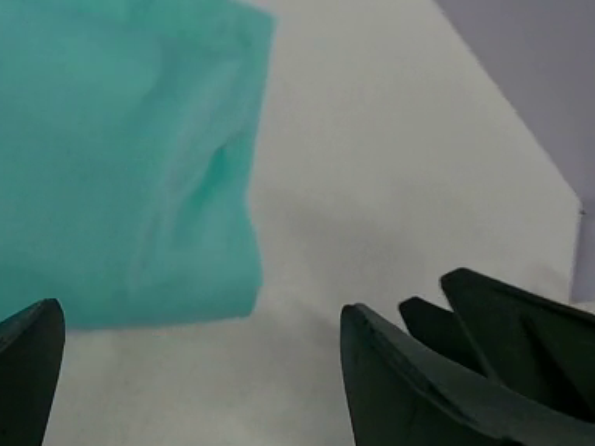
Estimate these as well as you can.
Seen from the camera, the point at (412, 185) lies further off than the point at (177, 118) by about 23.0cm.
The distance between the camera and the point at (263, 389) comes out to 39.9cm.
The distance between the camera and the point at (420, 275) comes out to 55.4cm.
